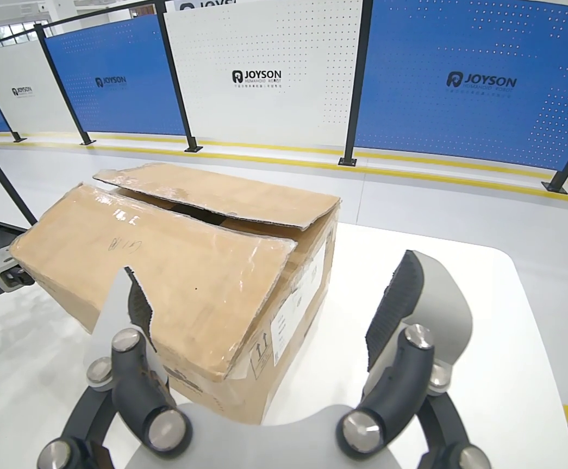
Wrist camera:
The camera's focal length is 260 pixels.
(1) Could you estimate how far the box seen at (179, 259) is from the camera? A rough figure will do.
Solution: Roughly 0.24 metres
(2) Where along the depth axis is point (6, 423), counting from the camera? A rough figure will do.
Solution: Roughly 0.27 metres
(3) Is point (444, 36) or point (57, 183) the nearer one?
Solution: Point (444, 36)
(4) Any idea how far point (444, 36) is from the box seen at (179, 259)? A rough figure will do.
Solution: Roughly 2.13 metres
(5) what depth is point (87, 254) at
A rough figure will do.
Solution: Roughly 0.25 metres
(6) Which one is closer to the lens, point (18, 328) or point (136, 230), in this image?
Solution: Point (136, 230)
(7) Give the depth of point (500, 37) relative to the camera. A rough figure will do.
Solution: Roughly 1.49 metres
